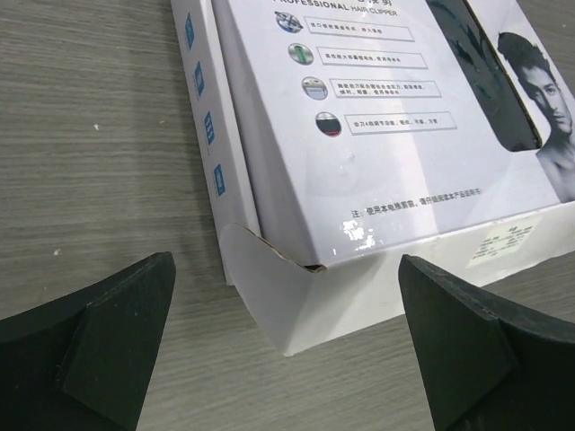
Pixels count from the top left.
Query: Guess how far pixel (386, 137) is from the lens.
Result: about 18.9 cm
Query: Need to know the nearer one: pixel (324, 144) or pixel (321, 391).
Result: pixel (324, 144)
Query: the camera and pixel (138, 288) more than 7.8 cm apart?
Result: yes
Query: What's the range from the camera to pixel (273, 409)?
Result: about 23.5 cm
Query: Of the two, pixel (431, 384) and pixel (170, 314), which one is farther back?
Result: pixel (170, 314)
